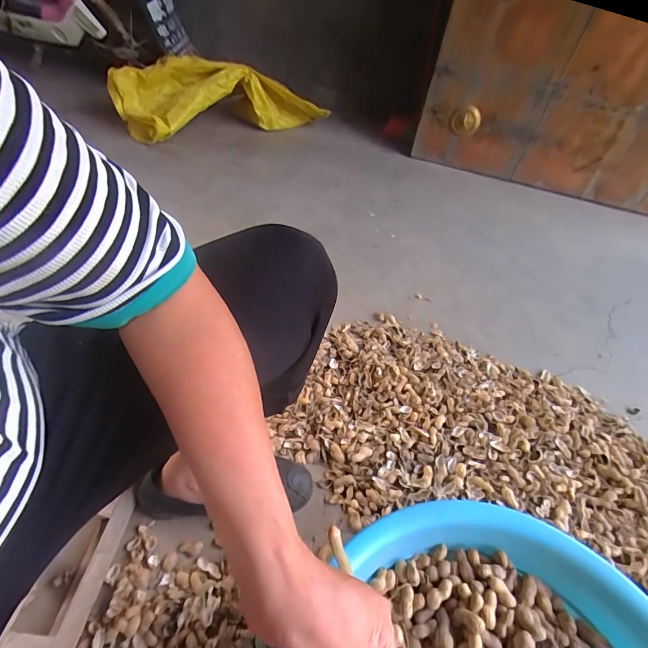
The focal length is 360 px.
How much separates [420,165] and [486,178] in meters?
0.27

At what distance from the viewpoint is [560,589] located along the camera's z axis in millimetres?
431

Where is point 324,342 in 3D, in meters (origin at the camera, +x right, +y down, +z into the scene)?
(0.002, 0.042, 0.804)

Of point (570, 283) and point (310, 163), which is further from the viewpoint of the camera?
point (310, 163)

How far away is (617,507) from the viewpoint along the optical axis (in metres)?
0.60

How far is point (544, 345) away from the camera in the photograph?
2.818 feet

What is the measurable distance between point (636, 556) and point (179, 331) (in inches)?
29.04

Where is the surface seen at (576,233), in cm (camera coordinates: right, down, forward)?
(83.9, -30.2, 119.9)

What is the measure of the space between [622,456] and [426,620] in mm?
506

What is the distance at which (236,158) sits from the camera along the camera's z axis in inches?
58.26

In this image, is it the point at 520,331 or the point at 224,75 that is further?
the point at 224,75

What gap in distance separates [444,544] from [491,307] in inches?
24.84

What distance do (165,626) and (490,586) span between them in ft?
1.32

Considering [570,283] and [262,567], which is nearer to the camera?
[262,567]

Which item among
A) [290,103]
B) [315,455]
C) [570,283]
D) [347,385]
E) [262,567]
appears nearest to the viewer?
[262,567]

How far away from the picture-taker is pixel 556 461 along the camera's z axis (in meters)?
0.63

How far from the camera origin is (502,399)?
696 mm

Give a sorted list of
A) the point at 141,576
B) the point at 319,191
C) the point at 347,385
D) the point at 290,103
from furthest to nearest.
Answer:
the point at 290,103
the point at 319,191
the point at 347,385
the point at 141,576

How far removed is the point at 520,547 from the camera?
438 millimetres

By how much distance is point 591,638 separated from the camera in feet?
1.34

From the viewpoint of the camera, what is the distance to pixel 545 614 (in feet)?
1.39

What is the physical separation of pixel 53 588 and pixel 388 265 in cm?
96.2

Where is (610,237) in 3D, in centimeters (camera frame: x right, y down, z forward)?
(91.5, -27.7, 115.0)
